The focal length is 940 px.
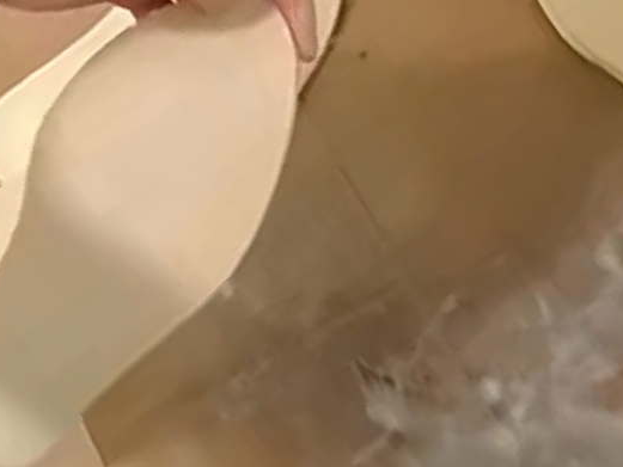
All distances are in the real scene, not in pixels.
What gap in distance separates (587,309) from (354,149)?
16.1cm

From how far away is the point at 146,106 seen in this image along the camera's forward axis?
14.80 inches

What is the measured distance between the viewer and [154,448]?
0.51 metres

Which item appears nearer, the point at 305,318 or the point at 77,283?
the point at 77,283

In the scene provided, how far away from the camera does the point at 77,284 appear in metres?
0.41

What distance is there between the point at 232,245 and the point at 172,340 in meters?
0.15

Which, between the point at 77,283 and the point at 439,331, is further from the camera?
the point at 439,331

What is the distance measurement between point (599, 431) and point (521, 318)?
7.1cm

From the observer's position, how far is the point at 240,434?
1.652 ft

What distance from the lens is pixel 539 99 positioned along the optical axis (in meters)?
0.56

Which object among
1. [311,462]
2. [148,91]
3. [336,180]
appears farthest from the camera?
[336,180]

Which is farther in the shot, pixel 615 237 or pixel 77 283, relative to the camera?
pixel 615 237

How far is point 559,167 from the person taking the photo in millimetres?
537

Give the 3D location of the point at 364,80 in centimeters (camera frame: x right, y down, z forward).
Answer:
(3.2, -9.3, 56.8)

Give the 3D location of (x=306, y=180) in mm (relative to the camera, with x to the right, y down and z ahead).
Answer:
(-3, -30, 544)

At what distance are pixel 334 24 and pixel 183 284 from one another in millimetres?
247

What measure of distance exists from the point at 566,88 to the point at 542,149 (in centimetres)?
4.7

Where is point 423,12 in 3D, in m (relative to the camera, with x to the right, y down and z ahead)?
(0.071, -0.141, 0.591)

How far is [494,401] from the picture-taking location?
0.49 meters

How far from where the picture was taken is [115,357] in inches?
16.47

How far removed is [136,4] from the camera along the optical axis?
15.68 inches

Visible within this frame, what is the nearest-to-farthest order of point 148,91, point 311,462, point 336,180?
point 148,91 < point 311,462 < point 336,180

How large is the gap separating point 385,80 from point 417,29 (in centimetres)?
4.4
